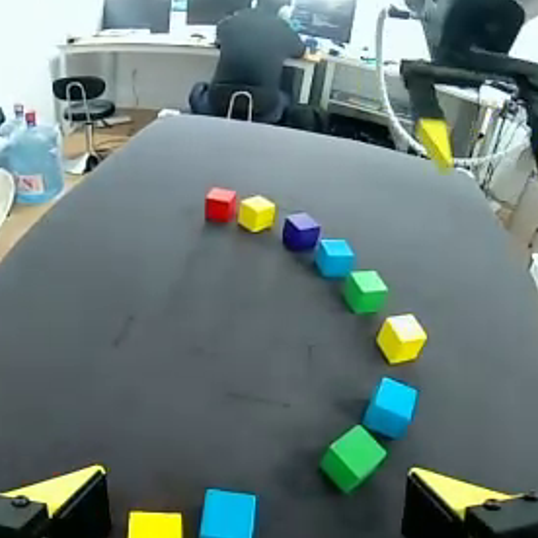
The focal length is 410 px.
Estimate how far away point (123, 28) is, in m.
2.512
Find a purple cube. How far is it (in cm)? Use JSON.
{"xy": [303, 232], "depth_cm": 45.2}
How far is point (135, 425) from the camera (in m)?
0.287
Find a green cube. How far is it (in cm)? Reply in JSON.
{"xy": [355, 453], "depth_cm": 25.9}
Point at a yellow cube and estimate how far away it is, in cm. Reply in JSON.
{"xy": [154, 535], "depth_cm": 20.6}
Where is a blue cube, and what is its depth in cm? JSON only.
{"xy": [229, 511], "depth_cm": 22.2}
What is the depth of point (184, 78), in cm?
284.0
